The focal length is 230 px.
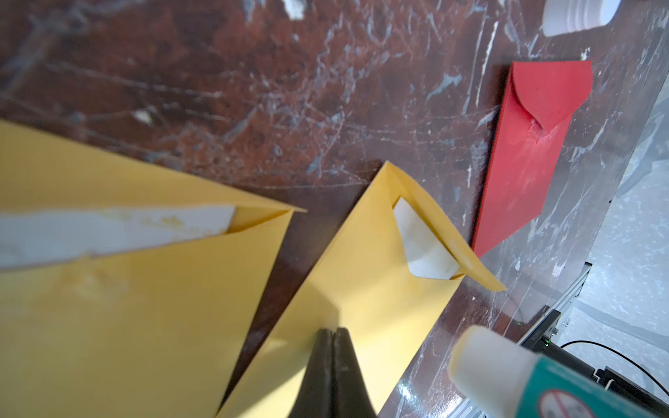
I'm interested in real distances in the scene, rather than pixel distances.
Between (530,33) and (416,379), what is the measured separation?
0.205 metres

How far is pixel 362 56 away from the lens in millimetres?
70

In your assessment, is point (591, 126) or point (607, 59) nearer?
point (607, 59)

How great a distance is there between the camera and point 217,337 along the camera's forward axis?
0.222 feet

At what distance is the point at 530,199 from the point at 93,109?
0.235m

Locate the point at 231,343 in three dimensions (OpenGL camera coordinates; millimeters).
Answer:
(-31, -38, -71)

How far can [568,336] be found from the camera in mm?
580

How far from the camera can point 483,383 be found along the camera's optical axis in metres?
0.067

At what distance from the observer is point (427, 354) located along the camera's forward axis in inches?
6.40

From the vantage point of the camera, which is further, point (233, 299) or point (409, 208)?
point (409, 208)

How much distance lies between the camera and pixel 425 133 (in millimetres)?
96

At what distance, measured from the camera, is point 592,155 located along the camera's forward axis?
0.841 feet

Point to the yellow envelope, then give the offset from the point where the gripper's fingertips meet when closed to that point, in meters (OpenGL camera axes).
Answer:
(354, 308), offset (0.009, 0.011, -0.004)

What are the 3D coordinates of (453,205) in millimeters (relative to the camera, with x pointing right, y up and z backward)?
(64, 1, -124)

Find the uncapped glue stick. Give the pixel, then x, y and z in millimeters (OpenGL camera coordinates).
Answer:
(507,376), at (47, -43, -63)

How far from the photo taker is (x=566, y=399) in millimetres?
56

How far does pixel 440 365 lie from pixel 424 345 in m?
0.047

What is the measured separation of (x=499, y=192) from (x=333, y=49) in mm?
132
